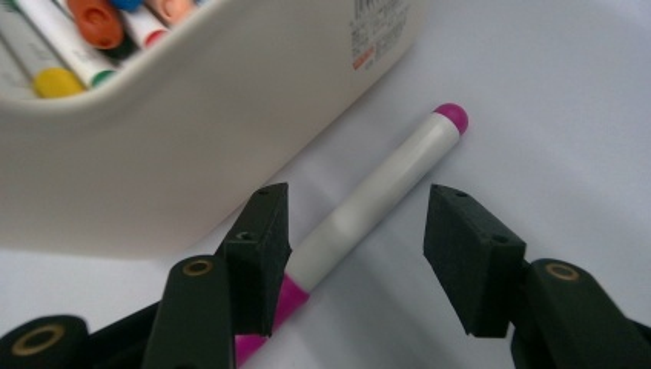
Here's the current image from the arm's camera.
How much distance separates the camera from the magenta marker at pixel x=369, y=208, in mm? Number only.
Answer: 119
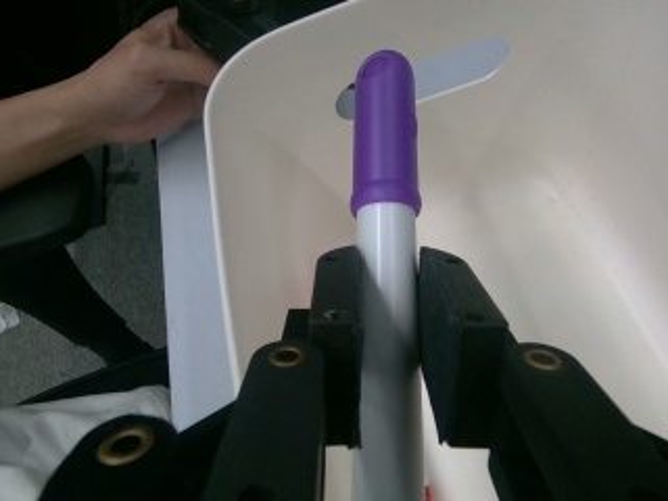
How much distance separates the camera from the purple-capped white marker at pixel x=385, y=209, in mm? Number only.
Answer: 114
